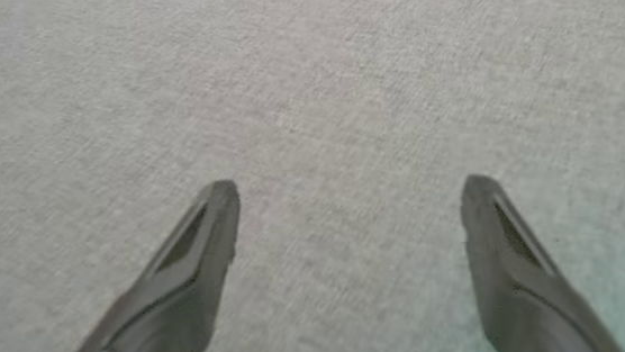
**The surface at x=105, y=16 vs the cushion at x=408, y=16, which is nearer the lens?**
cushion at x=408, y=16

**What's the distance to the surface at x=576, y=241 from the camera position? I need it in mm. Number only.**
111

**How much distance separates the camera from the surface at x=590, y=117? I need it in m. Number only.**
0.134

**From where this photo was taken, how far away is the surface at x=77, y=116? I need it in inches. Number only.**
7.2

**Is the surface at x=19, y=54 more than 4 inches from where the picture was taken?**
yes

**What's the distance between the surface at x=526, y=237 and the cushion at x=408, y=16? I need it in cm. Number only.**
11.9

